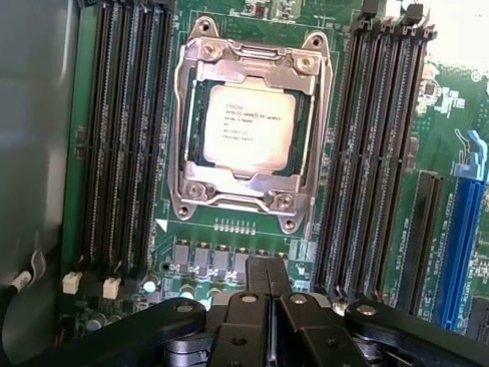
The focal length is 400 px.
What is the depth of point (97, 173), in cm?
20.5
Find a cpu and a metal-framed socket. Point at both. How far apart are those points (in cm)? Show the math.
Cpu: at (249, 126), depth: about 19.4 cm
Metal-framed socket: at (195, 67), depth: about 19.3 cm
Gap in the image plane: about 3.9 cm
Depth gap = 19.4 - 19.3 = 0.1 cm
Distance = sqrt(gap in the image plane^2 + depth gap^2) = sqrt(3.9^2 + 0.1^2) = 3.9 cm
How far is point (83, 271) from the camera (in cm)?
20.0
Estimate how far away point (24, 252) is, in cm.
18.6
